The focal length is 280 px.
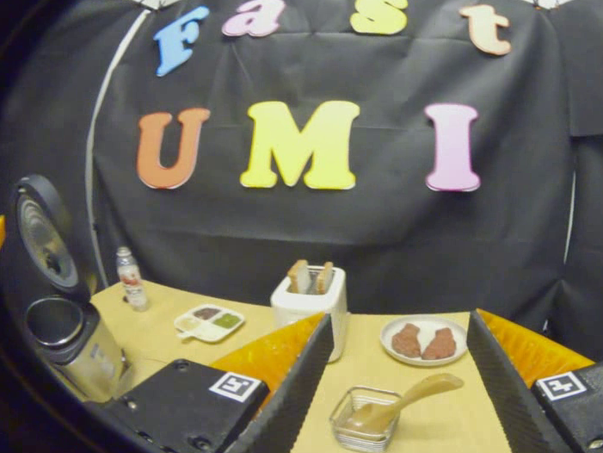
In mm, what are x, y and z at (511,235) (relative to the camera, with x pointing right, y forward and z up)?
(636, 676, -43)

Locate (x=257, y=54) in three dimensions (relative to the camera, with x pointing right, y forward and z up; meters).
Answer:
(-0.218, 0.808, 0.663)

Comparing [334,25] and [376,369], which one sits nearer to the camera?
[376,369]

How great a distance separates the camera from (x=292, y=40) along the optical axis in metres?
0.779

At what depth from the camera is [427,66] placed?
2.279 feet

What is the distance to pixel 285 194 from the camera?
0.837 m

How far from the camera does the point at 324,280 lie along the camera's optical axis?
54.9 centimetres

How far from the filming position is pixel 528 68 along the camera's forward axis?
23.10 inches

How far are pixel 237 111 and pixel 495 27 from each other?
1.031 m

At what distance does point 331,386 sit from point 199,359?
284 mm

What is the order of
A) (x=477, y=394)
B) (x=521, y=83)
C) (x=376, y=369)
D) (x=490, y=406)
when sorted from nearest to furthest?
1. (x=490, y=406)
2. (x=477, y=394)
3. (x=376, y=369)
4. (x=521, y=83)

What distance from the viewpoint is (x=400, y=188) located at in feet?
2.473

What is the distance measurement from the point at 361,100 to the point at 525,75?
622 millimetres

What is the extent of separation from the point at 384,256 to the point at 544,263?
0.565 m

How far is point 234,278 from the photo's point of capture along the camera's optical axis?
89.4cm

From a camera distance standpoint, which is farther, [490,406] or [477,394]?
[477,394]

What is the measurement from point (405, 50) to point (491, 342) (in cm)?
98.4

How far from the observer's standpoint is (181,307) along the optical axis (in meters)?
0.741

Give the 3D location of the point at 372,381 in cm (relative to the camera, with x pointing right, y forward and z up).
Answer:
(10.2, 42.7, -32.4)

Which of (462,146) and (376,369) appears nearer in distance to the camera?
(376,369)

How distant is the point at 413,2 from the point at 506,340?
3.995 feet

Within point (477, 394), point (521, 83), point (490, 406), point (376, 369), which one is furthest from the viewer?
point (521, 83)

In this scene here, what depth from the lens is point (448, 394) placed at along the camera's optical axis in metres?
0.348
